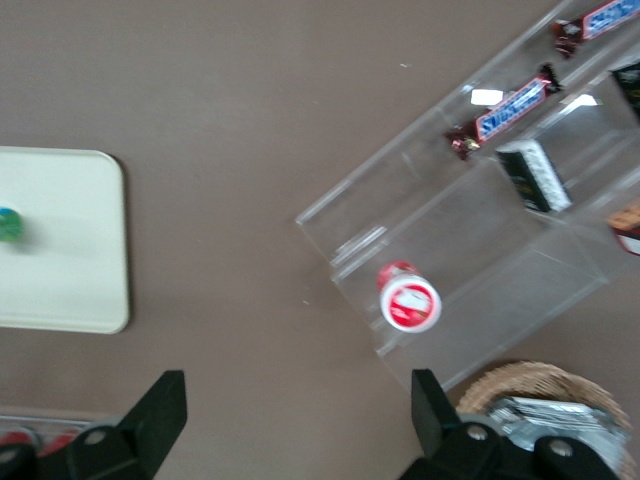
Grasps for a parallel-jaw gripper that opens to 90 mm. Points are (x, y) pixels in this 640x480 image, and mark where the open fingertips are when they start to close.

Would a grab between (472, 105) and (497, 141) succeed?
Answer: Yes

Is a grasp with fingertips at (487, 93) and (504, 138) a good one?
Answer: Yes

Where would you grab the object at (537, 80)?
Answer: [[485, 98], [507, 132]]

